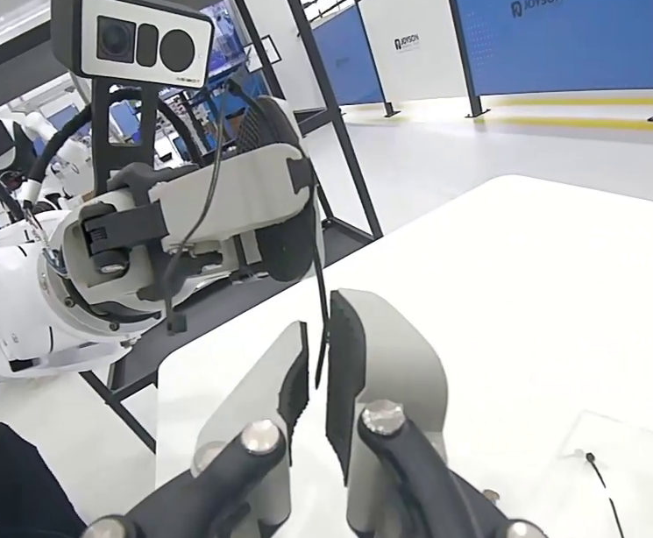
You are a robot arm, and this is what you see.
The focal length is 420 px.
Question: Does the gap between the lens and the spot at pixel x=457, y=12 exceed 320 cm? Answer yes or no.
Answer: no

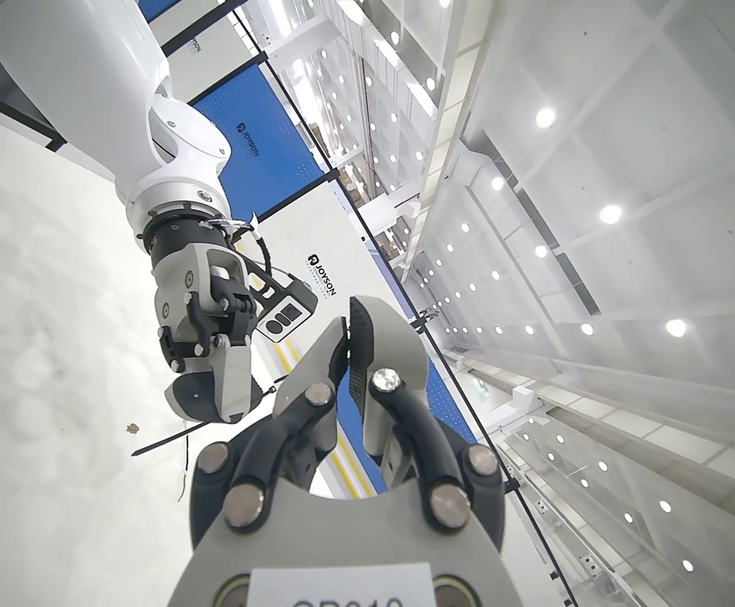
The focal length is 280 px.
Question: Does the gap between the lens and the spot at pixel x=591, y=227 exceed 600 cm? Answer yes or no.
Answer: no

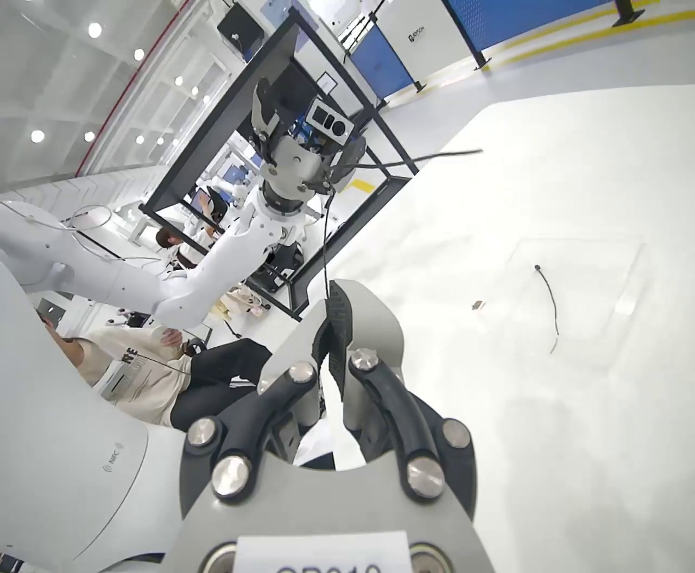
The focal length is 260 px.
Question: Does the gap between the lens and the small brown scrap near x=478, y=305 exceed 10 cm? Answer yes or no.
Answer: yes

